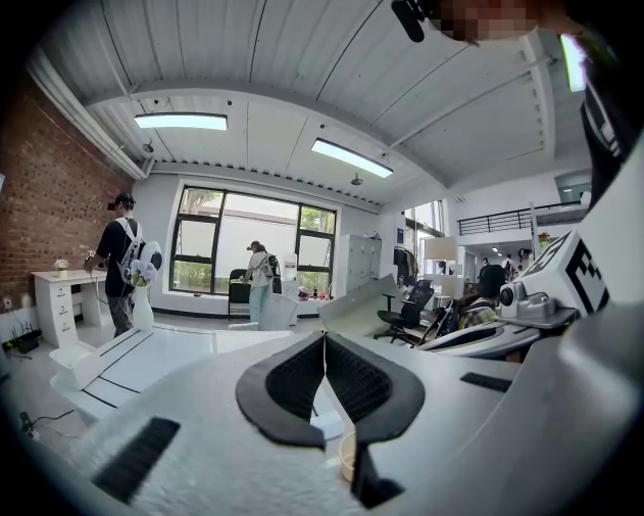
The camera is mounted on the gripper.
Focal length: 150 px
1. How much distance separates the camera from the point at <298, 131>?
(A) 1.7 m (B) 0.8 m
(A)
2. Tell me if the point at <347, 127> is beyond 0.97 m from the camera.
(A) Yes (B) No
(A)
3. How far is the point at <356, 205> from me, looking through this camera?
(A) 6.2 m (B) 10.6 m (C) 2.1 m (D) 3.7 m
(D)
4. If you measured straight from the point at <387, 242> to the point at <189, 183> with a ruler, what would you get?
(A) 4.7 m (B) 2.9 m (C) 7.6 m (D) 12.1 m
(A)
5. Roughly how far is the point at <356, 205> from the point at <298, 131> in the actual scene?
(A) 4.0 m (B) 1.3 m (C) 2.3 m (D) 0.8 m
(C)
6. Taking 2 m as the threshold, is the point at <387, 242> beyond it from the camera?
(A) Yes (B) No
(A)
